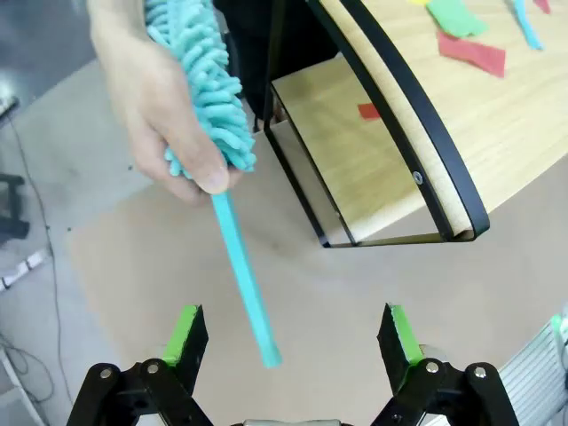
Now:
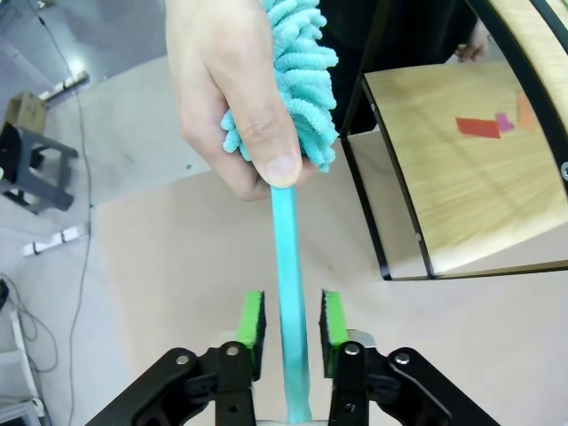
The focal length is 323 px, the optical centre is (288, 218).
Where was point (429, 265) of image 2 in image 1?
[350, 236]
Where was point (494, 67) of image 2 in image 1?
hidden
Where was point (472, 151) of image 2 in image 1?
[375, 132]
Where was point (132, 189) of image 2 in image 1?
[83, 202]
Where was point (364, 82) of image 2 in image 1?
[272, 89]
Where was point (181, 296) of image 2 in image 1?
[155, 298]
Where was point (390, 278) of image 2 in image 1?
[328, 245]
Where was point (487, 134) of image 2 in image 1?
hidden
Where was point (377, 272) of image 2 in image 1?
[317, 242]
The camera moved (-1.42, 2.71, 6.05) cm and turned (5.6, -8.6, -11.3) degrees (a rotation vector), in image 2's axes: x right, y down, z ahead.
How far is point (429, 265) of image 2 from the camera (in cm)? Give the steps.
Same point in image 1: (350, 236)
Lens distortion: too large to triangulate
Estimated depth ≈ 25.3 cm
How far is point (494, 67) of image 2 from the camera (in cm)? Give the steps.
Same point in image 1: hidden, so can't triangulate
Estimated depth ≈ 28.9 cm
